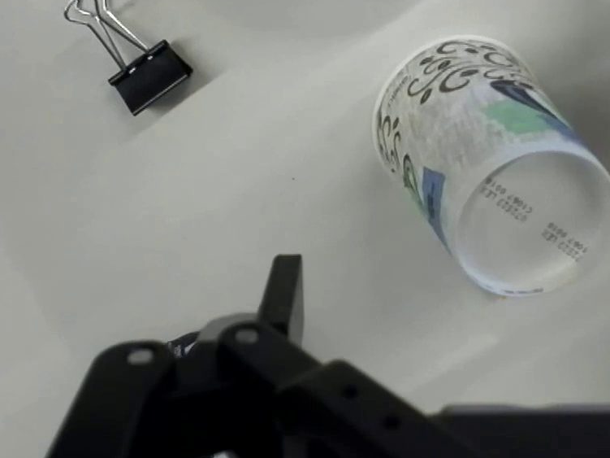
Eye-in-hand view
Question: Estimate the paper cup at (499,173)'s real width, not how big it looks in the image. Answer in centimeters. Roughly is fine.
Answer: 6 cm

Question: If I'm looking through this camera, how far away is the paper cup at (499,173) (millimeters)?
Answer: 208 mm

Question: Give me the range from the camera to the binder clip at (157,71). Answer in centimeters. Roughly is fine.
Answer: 27 cm

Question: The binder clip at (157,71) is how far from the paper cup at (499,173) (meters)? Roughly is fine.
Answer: 0.16 m

